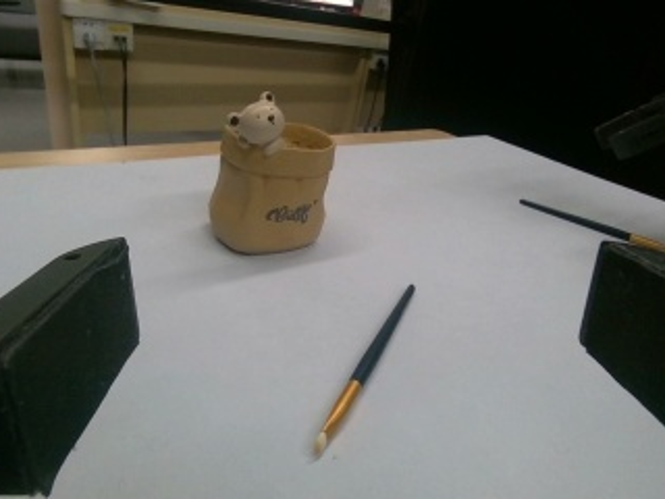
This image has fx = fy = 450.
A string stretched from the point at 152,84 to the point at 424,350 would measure 155.4 cm.
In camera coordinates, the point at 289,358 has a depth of 23.1 cm.
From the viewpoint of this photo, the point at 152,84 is 151.3 cm away.
